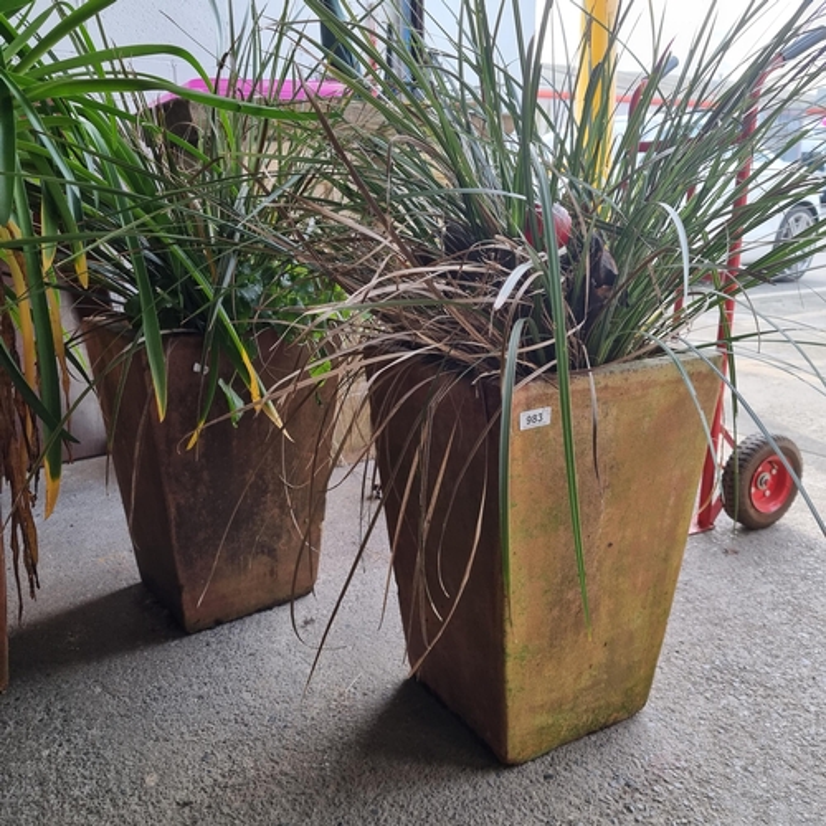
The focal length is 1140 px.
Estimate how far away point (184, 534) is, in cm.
215.7
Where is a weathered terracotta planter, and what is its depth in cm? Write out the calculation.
Pixel: (537, 598)
Edge pixels: (514, 760), (577, 377)
Size in the image = √((577 − 514)² + (760 − 377)²) = 388 px
Physical size ≈ 60.8 cm
Distance = focal length × physical size / size in the image = 1140 × 60.8 / 388 = 178.6 cm
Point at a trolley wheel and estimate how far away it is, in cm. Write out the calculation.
Pixel: (760, 481)
Edge pixels: (744, 526), (778, 436)
Size in the image = √((778 − 744)² + (526 − 436)²) = 96 px
Physical size ≈ 21.3 cm
Distance = focal length × physical size / size in the image = 1140 × 21.3 / 96 = 252.9 cm
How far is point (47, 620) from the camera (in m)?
2.265
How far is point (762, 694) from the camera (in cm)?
198.3
